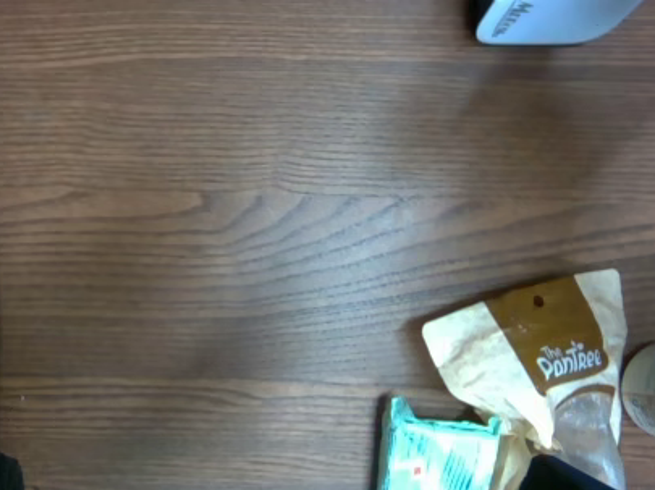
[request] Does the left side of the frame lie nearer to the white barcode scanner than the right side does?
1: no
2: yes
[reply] 1: no
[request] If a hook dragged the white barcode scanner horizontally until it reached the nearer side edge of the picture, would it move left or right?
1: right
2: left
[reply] 1: right
